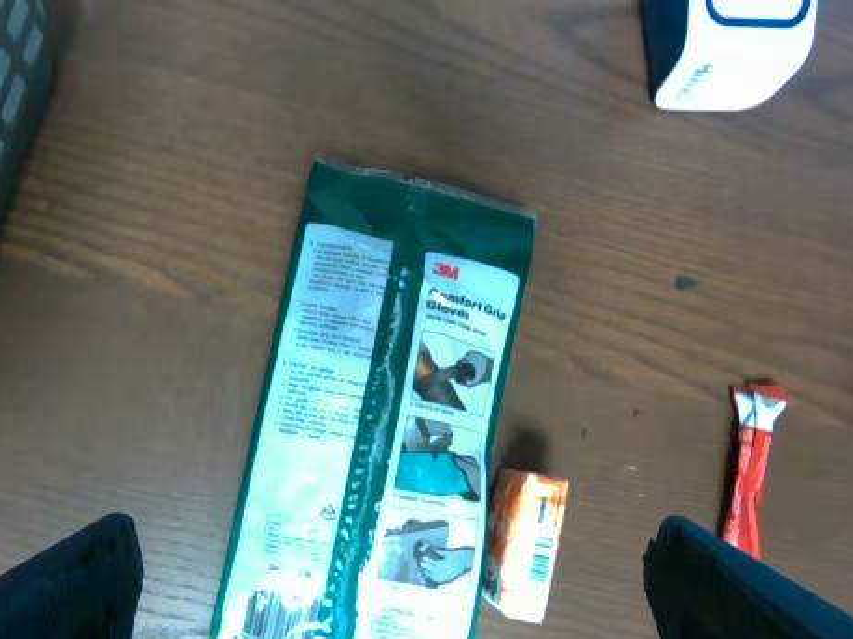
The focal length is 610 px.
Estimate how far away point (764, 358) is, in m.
0.410
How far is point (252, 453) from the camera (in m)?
0.319
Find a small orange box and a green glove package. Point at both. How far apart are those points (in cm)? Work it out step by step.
Small orange box: pixel (528, 494), depth ~ 32.2 cm
Green glove package: pixel (351, 584), depth ~ 31.1 cm
Offset across the image ~ 10.3 cm
Depth offset = 32.2 - 31.1 = 1.1 cm
Straight-line distance = sqrt(offset across the image**2 + depth offset**2) = sqrt(10.3**2 + 1.1**2) = 10.4 cm
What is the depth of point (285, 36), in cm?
40.2
